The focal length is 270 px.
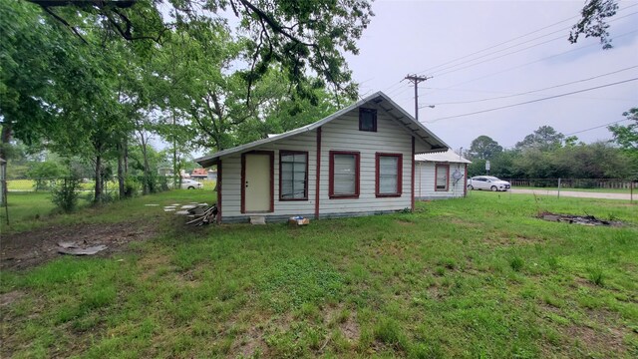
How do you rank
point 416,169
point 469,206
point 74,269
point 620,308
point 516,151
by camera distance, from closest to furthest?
1. point 620,308
2. point 74,269
3. point 469,206
4. point 416,169
5. point 516,151

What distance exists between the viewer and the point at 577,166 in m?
27.8

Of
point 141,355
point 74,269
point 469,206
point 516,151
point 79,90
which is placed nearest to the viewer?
point 141,355

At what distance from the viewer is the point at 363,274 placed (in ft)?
13.9

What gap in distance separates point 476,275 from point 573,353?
170 cm

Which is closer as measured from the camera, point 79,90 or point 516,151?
point 79,90

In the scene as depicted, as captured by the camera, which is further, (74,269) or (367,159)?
(367,159)

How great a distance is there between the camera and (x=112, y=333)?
2836 mm

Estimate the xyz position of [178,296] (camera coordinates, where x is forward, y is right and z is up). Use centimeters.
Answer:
(363, -187, -156)

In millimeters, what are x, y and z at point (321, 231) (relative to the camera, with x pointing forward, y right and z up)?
(7062, 65, -1356)

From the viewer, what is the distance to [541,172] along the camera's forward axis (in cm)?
3033

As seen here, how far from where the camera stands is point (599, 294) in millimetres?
3695

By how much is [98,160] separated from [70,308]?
490 inches

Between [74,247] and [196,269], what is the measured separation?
348 centimetres

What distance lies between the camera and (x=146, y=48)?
6.51 m

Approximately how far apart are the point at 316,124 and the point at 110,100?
5061 mm

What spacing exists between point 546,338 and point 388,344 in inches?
64.9

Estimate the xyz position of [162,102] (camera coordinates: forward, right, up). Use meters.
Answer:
(13.66, -7.81, 3.87)

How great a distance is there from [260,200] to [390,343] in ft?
20.5

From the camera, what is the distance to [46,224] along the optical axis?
8203 millimetres

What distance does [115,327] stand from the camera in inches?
116

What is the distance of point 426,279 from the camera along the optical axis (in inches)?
162

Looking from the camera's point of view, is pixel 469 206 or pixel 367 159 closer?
pixel 367 159
